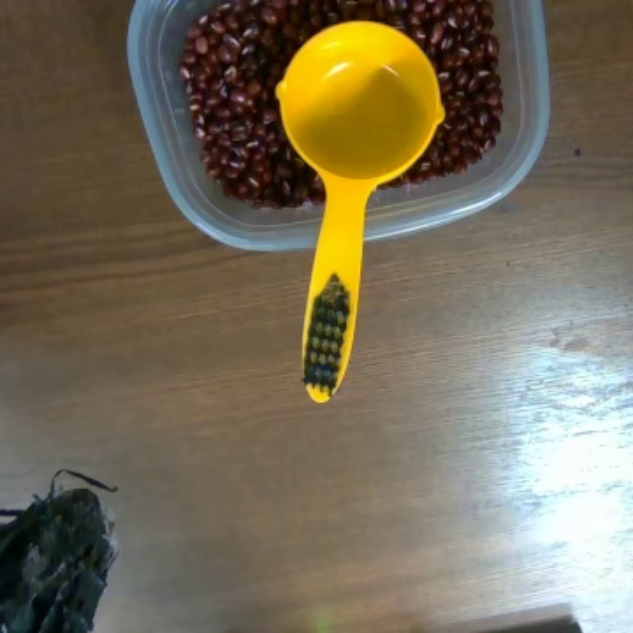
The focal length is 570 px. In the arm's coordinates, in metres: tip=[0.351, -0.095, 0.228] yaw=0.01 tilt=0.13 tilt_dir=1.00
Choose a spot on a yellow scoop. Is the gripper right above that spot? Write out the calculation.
Yellow scoop: pixel (359, 87)
Where the gripper would land: (359, 285)
Offset right in the picture ≈ 0.002 m
Offset up in the picture ≈ 0.079 m
Picture right, in the arm's axes = (cos(yaw), sin(yaw)) = (cos(0.01), sin(0.01)) = (1.000, 0.010)
Picture up, in the arm's axes = (-sin(yaw), cos(yaw)) = (-0.010, 1.000)
Move = offset right × picture right + offset up × picture up = 0.002 × (1.000, 0.010) + 0.079 × (-0.010, 1.000) = (0.001, 0.079) m
New position = tip + move = (0.351, -0.095) + (0.001, 0.079) = (0.352, -0.016) m
Distance to move = √(0.001² + 0.079²) = 0.079 m
Lined up (within 0.02 m)? 0.079 ≥ 0.02, so no
